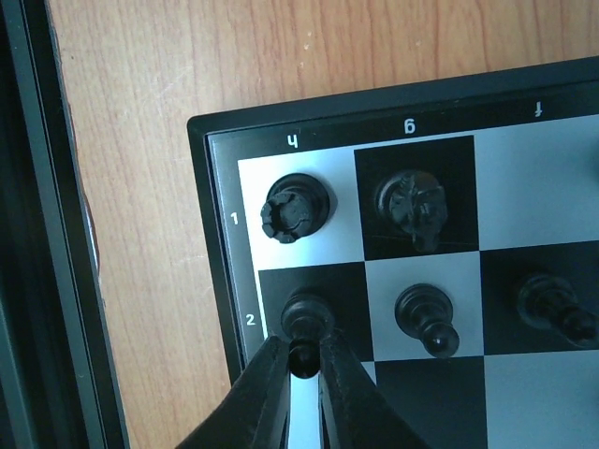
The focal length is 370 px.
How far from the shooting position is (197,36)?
116mm

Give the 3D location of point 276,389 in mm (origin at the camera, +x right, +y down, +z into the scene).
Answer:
(-4, 30, 66)

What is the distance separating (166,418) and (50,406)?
0.057m

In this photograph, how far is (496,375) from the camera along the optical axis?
106 millimetres

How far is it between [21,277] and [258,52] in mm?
127

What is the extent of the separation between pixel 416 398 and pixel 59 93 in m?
0.171

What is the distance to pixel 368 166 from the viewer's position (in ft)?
0.329

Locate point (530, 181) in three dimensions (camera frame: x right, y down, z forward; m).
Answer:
(0.061, -0.011, 0.096)

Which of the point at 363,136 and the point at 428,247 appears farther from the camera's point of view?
the point at 363,136

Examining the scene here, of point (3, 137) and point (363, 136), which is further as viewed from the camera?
point (3, 137)

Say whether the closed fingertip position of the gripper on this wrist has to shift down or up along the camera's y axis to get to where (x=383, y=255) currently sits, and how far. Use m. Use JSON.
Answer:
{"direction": "up", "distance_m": 0.025}

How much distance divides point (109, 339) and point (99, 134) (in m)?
0.076

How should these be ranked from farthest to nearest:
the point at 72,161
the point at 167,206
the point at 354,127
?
the point at 72,161, the point at 167,206, the point at 354,127

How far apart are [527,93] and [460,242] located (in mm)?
42

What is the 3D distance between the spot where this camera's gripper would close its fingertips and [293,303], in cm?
1.6

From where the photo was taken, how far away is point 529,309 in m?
0.095

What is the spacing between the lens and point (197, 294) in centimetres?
13.1

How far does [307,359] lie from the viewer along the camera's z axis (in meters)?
0.088

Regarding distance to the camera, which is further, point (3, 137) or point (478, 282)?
point (3, 137)

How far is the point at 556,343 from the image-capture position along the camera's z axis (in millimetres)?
103

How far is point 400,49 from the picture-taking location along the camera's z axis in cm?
10.9

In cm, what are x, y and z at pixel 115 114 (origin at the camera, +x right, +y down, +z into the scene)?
(-6.2, -3.7, 12.3)

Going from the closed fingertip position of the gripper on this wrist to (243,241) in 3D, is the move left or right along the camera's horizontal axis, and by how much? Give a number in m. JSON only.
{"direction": "left", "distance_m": 0.018}

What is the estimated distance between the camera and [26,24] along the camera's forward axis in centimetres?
13.8

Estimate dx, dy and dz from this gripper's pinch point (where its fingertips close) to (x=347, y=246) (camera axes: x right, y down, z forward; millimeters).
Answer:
(13, -27, 10)

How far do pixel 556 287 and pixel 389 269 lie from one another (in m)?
0.042

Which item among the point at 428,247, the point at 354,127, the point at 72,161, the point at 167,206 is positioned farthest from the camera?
the point at 72,161
